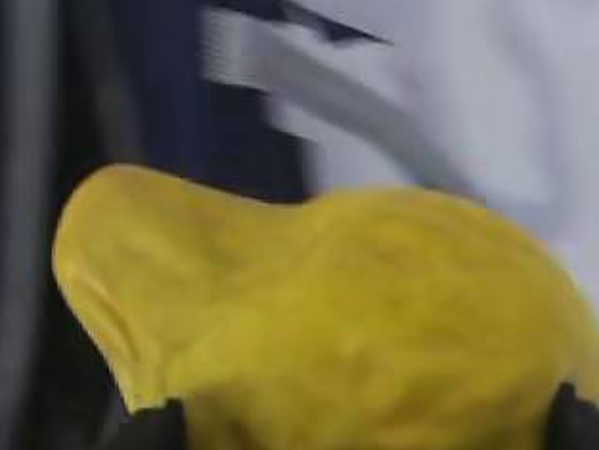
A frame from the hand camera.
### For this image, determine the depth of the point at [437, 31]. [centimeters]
43.2 cm.

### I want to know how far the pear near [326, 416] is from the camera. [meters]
0.103 m.

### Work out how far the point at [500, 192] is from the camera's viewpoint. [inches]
16.0 in.

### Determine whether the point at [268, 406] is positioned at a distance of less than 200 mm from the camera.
Yes.

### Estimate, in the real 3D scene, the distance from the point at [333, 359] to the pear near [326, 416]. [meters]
0.006 m.

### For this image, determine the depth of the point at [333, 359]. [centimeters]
10.4 cm.

